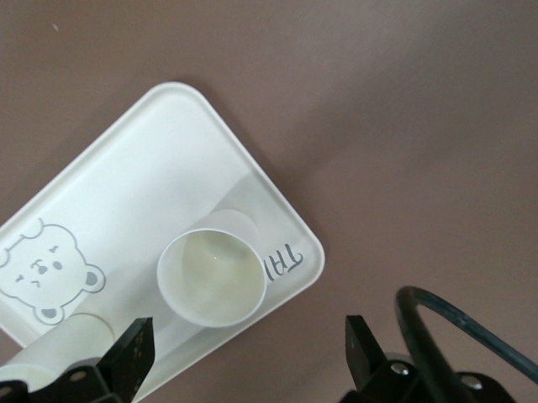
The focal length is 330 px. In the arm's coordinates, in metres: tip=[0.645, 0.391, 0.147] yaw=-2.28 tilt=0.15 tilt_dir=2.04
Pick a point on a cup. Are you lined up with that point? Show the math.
Cup: at (219, 243)
Where the gripper would land: (266, 229)
Offset right in the image ≈ -0.042 m
Offset up in the image ≈ -0.012 m
Image right, in the arm's axes = (cos(yaw), sin(yaw)) = (cos(-2.28), sin(-2.28)) = (-0.651, -0.759)
Image up, in the arm's axes = (-sin(yaw), cos(yaw)) = (0.759, -0.651)
Move = offset right × image right + offset up × image up = -0.042 × (-0.651, -0.759) + (-0.012) × (0.759, -0.651) = (0.018, 0.040) m
Target = tip + move = (0.645, 0.391) + (0.018, 0.040) = (0.663, 0.431) m
Length of the move = √(0.018² + 0.040²) = 0.044 m
Lined up (within 0.02 m)? 0.044 ≥ 0.02, so no
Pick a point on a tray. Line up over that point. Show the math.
Tray: at (81, 248)
Where the gripper would land: (266, 229)
Offset right in the image ≈ -0.175 m
Offset up in the image ≈ -0.017 m
Image right, in the arm's axes = (cos(yaw), sin(yaw)) = (cos(-2.28), sin(-2.28)) = (-0.651, -0.759)
Image up, in the arm's axes = (-sin(yaw), cos(yaw)) = (0.759, -0.651)
Move = offset right × image right + offset up × image up = -0.175 × (-0.651, -0.759) + (-0.017) × (0.759, -0.651) = (0.101, 0.144) m
Target = tip + move = (0.645, 0.391) + (0.101, 0.144) = (0.746, 0.535) m
Length of the move = √(0.101² + 0.144²) = 0.176 m
Lined up before the move (within 0.02 m)? 0.176 ≥ 0.02, so no
